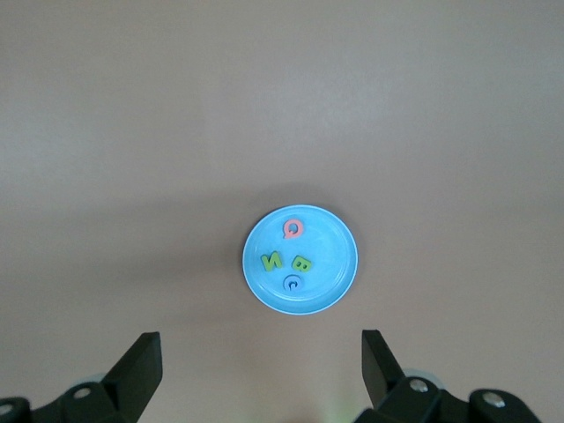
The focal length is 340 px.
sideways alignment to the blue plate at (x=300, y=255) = 4.5 cm right
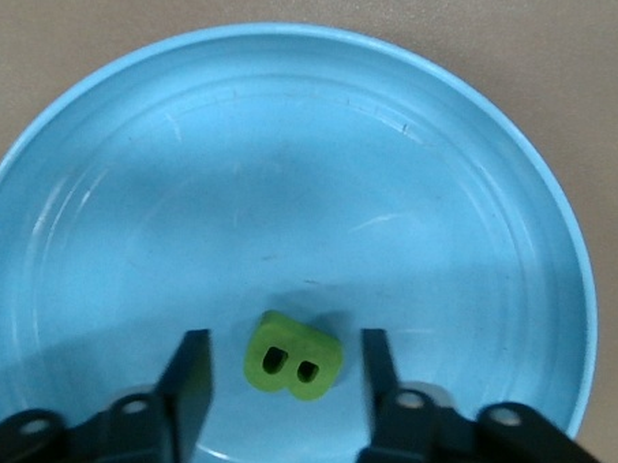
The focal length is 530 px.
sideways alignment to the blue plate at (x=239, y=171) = 1.5 cm left
